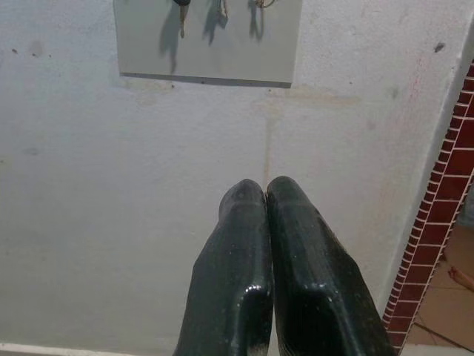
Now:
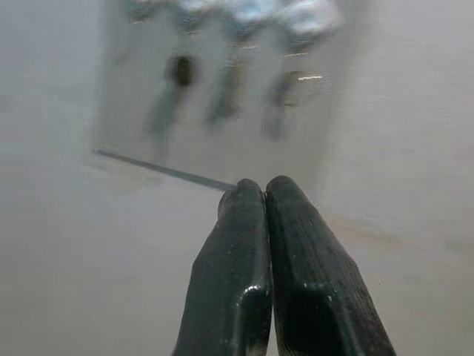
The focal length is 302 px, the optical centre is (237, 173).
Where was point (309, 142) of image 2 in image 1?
[282, 35]
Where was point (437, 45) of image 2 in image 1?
out of view
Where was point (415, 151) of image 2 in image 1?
[353, 29]
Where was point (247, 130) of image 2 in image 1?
[237, 33]
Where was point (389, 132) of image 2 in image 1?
[334, 18]
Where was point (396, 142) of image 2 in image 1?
[340, 24]
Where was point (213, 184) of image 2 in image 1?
[218, 80]
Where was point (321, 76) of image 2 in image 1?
out of view
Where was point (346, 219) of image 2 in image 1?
[314, 88]
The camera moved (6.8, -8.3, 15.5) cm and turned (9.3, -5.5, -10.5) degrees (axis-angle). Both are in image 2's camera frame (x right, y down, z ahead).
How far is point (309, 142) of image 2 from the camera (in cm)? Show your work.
Match in image 1: (282, 35)
Lens distortion: small
With the camera's turn undone = (282, 35) rotated by (-9.3, 5.5, 10.5) degrees = (328, 101)
Parallax in y = 101 - 142 = -41 px
Pixels from centre = 101 - 173 = -72 px
Depth = (focal length * move down - pixels from centre * move ahead) / parallax = (302 * (-8.3) - (-72) * 15.5) / (-41) = (-2506.6 - (-1116)) / (-41) = -1390.6 / (-41) = 33.9 cm
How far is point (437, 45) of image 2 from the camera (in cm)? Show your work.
Match in image 1: out of view, so can't triangulate
Depth ≈ 29.1 cm
